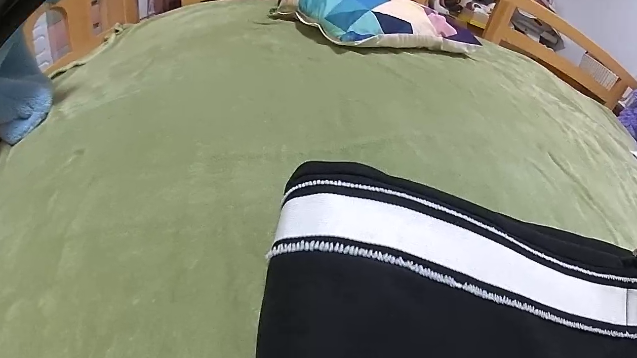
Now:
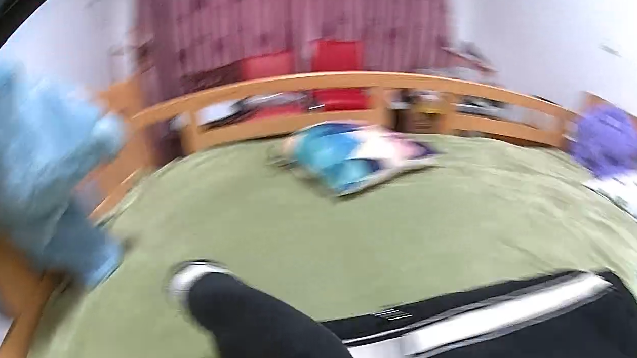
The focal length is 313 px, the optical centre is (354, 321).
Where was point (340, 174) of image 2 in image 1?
[352, 24]
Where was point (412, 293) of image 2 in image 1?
[413, 165]
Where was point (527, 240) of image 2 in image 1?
[575, 167]
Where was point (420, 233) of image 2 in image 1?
[440, 104]
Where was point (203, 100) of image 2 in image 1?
out of view
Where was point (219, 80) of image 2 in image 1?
out of view
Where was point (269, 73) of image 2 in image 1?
out of view
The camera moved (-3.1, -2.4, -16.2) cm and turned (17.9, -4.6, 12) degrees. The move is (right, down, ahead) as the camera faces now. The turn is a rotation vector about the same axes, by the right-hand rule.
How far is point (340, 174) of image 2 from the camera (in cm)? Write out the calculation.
Match in image 1: (352, 24)
Lens distortion: too large to triangulate
Estimated depth ≈ 59.3 cm
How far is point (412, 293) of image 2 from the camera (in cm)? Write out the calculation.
Match in image 1: (413, 165)
Lens distortion: too large to triangulate
Estimated depth ≈ 42.3 cm
